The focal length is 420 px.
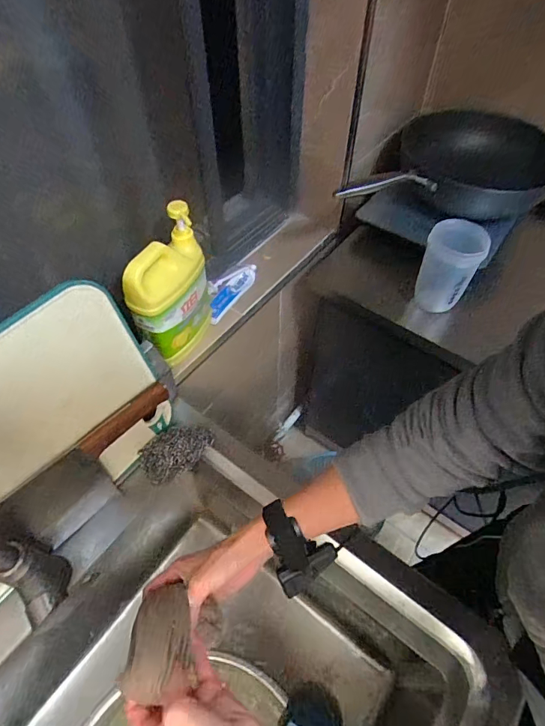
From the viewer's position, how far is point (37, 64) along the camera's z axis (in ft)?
1.588

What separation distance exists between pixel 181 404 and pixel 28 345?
0.251 metres

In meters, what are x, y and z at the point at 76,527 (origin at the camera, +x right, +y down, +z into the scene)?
(-0.256, 0.215, 0.552)

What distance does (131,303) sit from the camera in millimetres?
601

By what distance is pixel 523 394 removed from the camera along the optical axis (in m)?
0.286

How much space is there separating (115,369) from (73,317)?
0.091m

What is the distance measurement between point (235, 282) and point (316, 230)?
0.891 feet

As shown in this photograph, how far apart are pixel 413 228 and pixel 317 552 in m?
0.673

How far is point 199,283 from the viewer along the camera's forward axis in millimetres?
683

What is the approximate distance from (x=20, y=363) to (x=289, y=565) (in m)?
0.355

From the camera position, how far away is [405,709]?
23.73 inches

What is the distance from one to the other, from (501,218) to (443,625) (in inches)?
28.69

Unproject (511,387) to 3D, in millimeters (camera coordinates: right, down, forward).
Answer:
(166, 17, 293)

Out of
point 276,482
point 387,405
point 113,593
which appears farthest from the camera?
point 387,405

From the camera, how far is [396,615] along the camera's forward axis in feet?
1.656

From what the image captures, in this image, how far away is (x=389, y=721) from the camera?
59.5 centimetres

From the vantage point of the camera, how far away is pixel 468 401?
1.070ft

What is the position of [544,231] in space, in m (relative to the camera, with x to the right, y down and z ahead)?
(0.655, -0.316, 1.011)

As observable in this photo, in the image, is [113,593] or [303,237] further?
[303,237]

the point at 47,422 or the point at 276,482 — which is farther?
the point at 276,482

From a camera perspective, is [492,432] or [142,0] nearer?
[492,432]

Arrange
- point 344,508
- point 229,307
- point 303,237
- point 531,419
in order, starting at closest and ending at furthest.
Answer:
1. point 531,419
2. point 344,508
3. point 229,307
4. point 303,237

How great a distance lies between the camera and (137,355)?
1.794 feet
